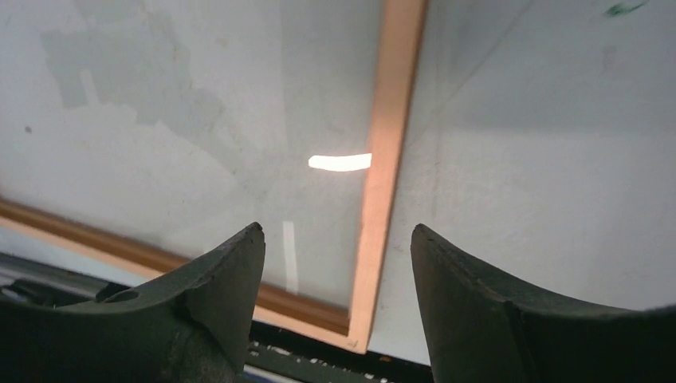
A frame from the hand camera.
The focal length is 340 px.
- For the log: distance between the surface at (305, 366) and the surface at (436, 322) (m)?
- Roughly 0.264 m.
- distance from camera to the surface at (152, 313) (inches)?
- Roughly 2.4 in.
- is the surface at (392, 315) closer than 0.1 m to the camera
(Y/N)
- N.
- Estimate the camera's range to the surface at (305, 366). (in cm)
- Roughly 33.2 cm.
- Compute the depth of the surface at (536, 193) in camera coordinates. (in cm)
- Roughly 17.7 cm.
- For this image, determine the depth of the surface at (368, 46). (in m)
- Roughly 0.168 m.
